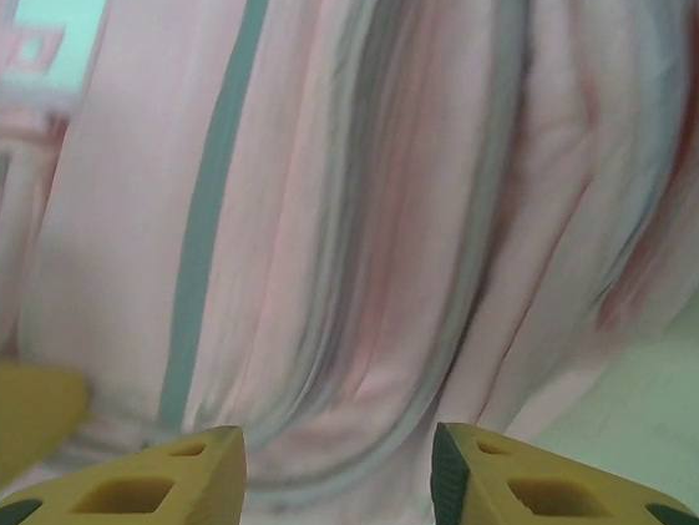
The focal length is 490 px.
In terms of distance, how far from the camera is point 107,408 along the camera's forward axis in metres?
0.176

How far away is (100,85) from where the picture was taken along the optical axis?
0.642ft

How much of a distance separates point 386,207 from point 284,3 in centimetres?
7.1

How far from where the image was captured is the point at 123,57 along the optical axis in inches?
7.54

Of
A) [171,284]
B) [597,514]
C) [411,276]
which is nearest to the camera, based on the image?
[597,514]

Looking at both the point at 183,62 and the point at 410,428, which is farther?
the point at 183,62

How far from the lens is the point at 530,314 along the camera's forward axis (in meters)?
0.129

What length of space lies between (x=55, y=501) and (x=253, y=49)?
0.443 ft

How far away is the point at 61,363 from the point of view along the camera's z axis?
188 mm

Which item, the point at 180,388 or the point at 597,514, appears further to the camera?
the point at 180,388

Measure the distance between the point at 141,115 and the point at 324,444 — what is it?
138 mm

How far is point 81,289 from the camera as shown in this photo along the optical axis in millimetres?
189

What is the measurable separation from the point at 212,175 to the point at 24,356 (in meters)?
0.119

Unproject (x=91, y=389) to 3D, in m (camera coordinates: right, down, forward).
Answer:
(-0.097, 0.048, 0.180)

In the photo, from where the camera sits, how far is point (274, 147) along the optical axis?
0.150m

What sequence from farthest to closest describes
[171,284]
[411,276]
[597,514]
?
[171,284] → [411,276] → [597,514]

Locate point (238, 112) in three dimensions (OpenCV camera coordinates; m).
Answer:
(-0.036, -0.048, 0.157)

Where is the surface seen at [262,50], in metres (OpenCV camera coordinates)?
(-0.027, -0.066, 0.152)

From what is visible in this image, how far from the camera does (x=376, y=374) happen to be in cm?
14.2

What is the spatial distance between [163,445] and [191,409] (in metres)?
0.084

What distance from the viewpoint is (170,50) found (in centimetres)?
18.1

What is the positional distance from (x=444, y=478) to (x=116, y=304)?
0.471 feet
